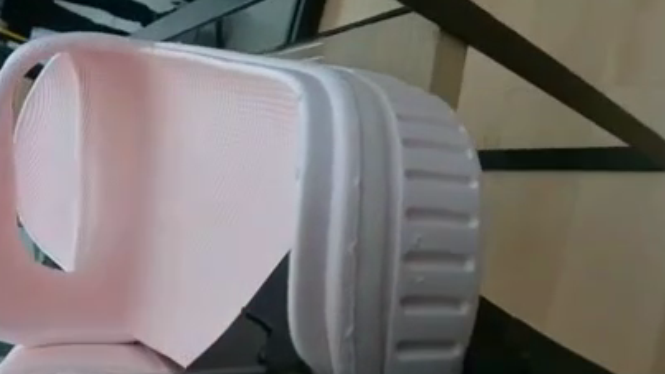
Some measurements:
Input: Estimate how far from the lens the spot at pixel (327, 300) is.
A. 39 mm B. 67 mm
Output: B
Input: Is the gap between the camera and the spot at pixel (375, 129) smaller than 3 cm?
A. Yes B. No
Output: B
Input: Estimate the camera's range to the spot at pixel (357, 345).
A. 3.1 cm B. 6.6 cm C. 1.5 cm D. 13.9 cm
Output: B
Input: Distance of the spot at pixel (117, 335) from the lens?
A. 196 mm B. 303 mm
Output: A
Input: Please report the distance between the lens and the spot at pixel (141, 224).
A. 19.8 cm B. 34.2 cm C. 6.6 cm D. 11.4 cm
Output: A
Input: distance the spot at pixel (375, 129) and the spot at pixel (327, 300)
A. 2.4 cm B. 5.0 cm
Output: A
